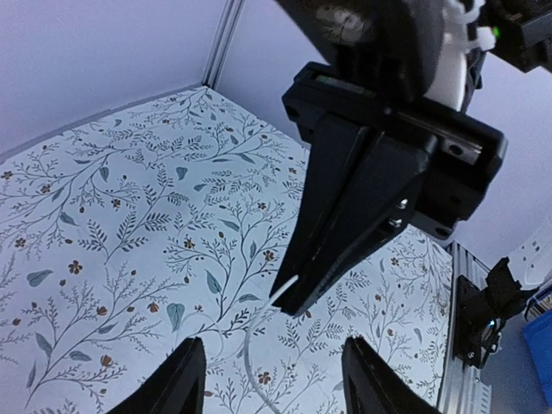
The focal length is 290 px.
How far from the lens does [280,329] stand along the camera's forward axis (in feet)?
1.039

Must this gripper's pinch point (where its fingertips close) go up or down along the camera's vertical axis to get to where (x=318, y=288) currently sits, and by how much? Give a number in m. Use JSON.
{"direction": "up", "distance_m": 0.018}

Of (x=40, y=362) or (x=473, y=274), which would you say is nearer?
(x=40, y=362)

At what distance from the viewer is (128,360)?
0.231 metres

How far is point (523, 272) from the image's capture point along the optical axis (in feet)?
1.043

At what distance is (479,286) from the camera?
523mm

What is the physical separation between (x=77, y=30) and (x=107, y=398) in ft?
1.582

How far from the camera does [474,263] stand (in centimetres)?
57.9

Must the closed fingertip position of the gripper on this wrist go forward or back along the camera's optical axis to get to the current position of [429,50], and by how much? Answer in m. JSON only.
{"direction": "back", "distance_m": 0.037}

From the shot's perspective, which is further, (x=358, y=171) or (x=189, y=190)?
(x=189, y=190)

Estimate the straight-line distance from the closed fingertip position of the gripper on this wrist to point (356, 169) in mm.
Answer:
73

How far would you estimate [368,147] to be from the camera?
0.352ft

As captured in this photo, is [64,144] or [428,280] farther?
[428,280]

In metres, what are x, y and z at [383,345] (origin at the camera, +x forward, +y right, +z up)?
(0.346, 0.148, -0.192)

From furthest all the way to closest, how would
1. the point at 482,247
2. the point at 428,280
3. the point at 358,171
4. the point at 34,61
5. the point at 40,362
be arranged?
1. the point at 482,247
2. the point at 428,280
3. the point at 34,61
4. the point at 40,362
5. the point at 358,171

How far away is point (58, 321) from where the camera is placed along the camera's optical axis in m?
0.222

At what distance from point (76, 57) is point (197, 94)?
0.985 ft

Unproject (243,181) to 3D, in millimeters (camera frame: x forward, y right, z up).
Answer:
(474, -48, 35)

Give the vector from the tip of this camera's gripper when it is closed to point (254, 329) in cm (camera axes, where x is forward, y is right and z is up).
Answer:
(21.2, -2.1, -8.9)

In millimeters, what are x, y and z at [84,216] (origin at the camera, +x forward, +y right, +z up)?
(316, -235, -16)

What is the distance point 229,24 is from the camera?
60.8cm

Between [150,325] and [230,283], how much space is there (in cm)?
10.8

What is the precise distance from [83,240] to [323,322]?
308mm

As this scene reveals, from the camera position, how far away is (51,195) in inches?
12.26

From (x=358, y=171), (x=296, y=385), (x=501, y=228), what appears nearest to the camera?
(x=358, y=171)

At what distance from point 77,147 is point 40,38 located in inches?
7.11

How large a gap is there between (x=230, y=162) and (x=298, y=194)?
129 millimetres
